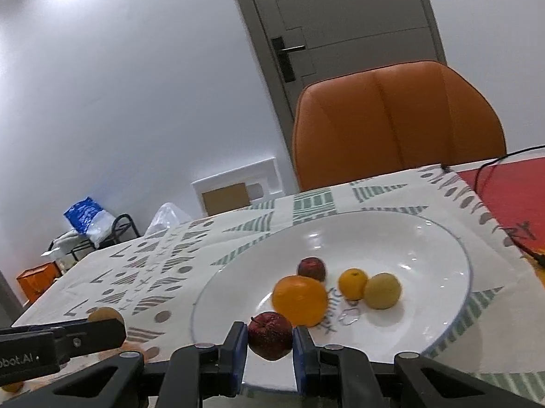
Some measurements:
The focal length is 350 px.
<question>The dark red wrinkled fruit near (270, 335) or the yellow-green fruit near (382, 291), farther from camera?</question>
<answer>Of the dark red wrinkled fruit near (270, 335) and the yellow-green fruit near (382, 291), the one sitting further away is the yellow-green fruit.</answer>
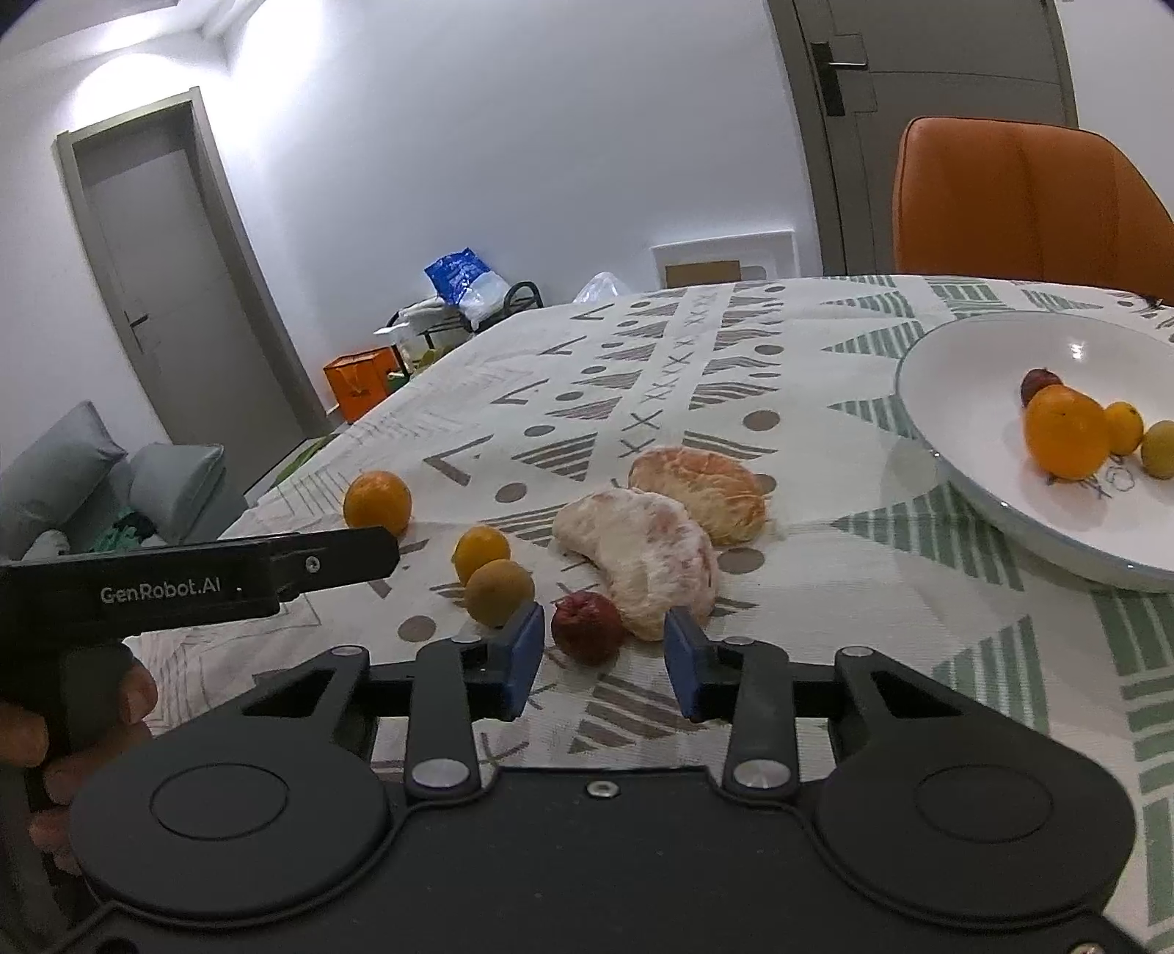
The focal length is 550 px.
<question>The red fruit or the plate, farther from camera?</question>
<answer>Of the red fruit and the plate, the one sitting further away is the plate.</answer>
